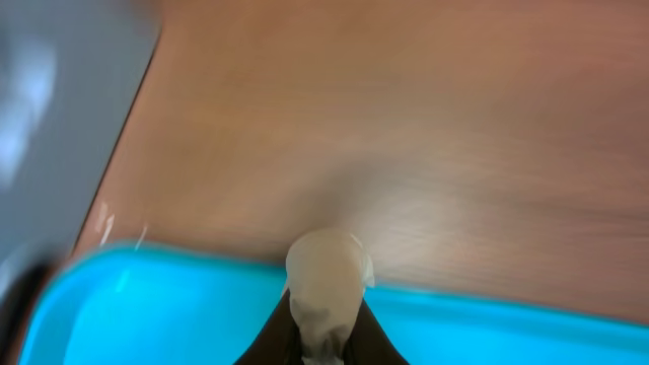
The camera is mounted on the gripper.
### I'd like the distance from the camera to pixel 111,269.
0.197 m.

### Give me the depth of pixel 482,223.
0.213 m.

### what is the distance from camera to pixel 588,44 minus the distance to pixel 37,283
0.032 m.

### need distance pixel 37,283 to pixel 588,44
0.412 m.

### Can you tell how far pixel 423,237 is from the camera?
0.213 m.

